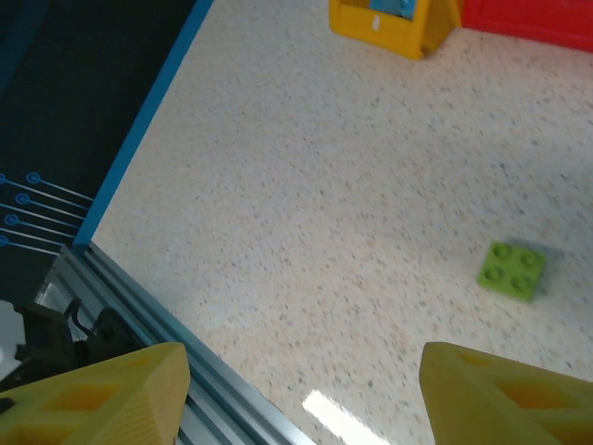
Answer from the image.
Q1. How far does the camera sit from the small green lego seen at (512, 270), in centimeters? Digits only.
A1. 22.9

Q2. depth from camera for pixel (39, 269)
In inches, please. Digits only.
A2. 24.2

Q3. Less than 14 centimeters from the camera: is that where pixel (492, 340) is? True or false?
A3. false

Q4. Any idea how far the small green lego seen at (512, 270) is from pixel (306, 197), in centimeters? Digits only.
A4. 19.5

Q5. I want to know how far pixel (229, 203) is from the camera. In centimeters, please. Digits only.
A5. 42.4

